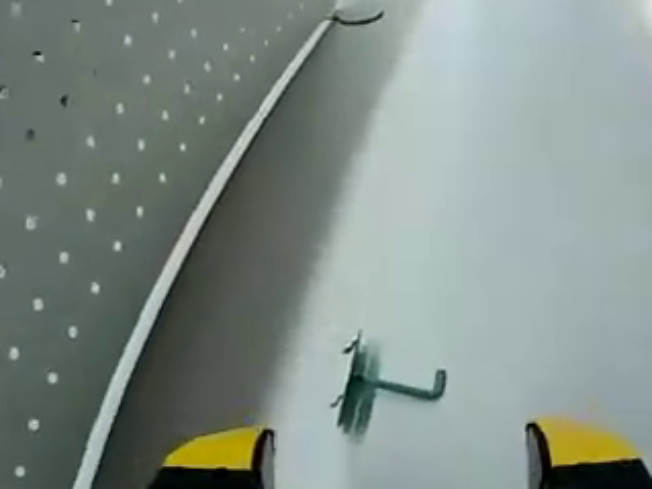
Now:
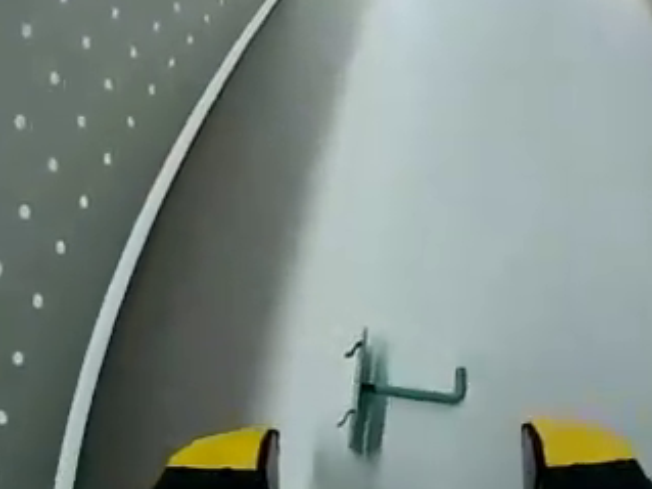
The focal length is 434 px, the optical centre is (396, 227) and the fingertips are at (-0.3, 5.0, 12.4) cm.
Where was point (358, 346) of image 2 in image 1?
[354, 344]
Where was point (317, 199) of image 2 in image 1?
[341, 224]
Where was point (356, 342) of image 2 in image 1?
[353, 341]
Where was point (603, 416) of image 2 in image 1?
[600, 418]
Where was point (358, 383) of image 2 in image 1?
[349, 375]
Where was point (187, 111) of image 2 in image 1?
[226, 146]
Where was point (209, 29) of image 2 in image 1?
[252, 68]
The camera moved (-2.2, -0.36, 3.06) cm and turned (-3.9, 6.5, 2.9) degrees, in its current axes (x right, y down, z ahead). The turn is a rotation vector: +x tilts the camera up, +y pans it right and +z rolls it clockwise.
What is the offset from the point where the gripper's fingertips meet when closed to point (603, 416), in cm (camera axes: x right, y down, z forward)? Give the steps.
Match in image 1: (600, 418)
Lens distortion: too large to triangulate
Estimated depth ≈ 14.3 cm
Right of the camera ≈ 8.1 cm
Down from the camera ≈ 7.3 cm
From the fingertips = (right, down, depth) - fingertips = (8.1, 7.3, 14.3) - (-0.3, 5.0, 12.4) = (8.4, 2.3, 1.9) cm
Between the fingers? no
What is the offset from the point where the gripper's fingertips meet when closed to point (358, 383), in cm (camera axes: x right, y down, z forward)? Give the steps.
Match in image 1: (349, 375)
Lens distortion: small
Corrected for the turn = (349, 375) rotated by (3.9, -6.5, -2.9) degrees = (307, 348)
Shift in x = 307 - 358 = -51 px
Pixels from centre = 307 - 396 = -89 px
Depth = (focal length · move right - pixels from centre · move ahead) / shift = (434 · (-2.2) - (-89) · 3.06) / (-51) = (-954.8 - (-272.34)) / (-51) = -682.46 / (-51) = 13.4 cm
Right of the camera ≈ -1.2 cm
Down from the camera ≈ 5.1 cm
From the fingertips = (right, down, depth) - fingertips = (-1.2, 5.1, 13.4) - (-0.3, 5.0, 12.4) = (-0.9, 0.1, 1.0) cm
Between the fingers? maybe
